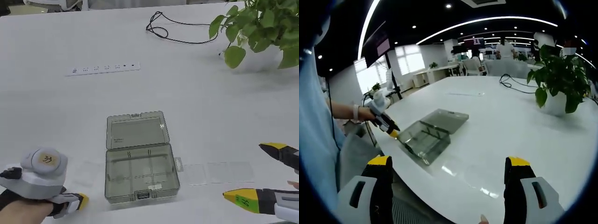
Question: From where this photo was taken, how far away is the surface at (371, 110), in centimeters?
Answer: 28.8 centimeters

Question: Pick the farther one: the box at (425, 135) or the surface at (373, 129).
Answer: the surface at (373, 129)

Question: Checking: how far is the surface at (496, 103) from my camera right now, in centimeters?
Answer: 45.8 centimeters

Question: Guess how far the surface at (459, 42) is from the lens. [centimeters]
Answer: 478.6 centimeters

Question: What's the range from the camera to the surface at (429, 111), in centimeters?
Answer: 53.8 centimeters

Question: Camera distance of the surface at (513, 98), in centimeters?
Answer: 47.2 centimeters

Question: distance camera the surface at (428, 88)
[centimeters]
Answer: 101.0 centimeters

